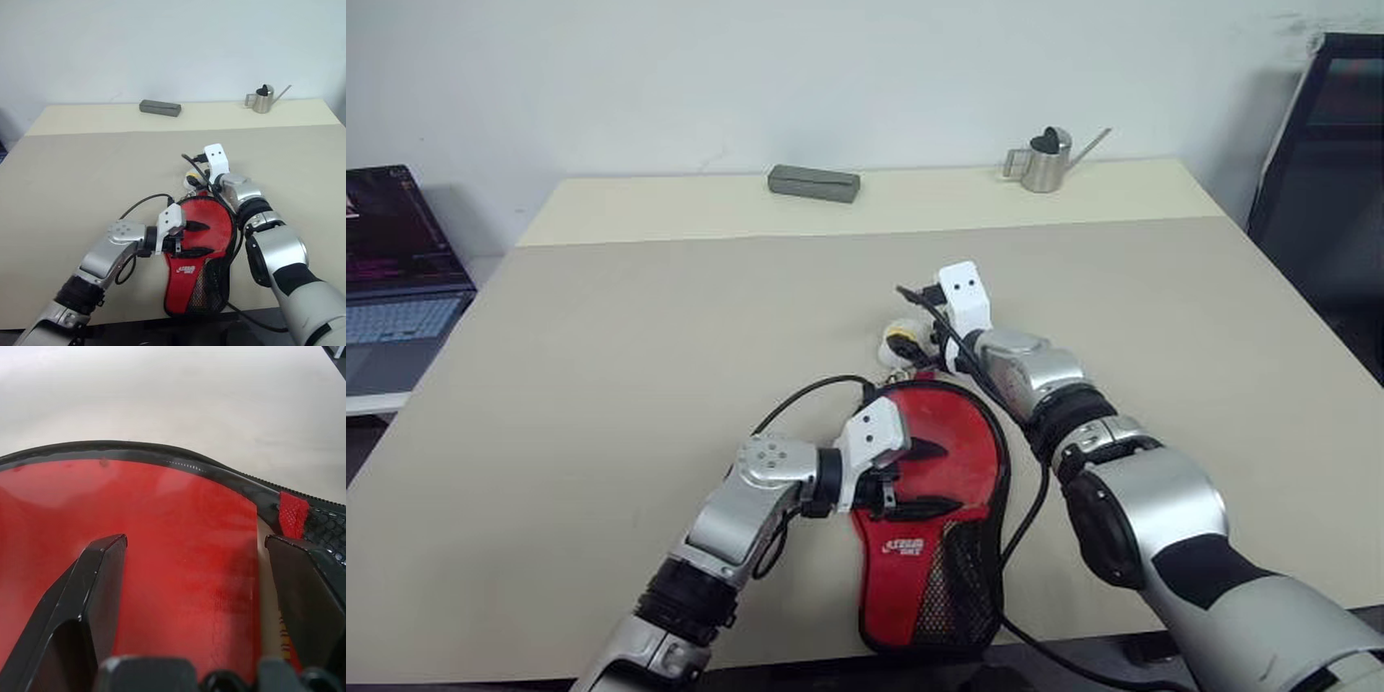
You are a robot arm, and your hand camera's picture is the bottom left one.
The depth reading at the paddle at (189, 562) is 4 inches.
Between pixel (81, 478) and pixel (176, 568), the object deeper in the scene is pixel (81, 478).
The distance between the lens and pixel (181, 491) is 5 inches.
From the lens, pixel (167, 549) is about 4 inches away.
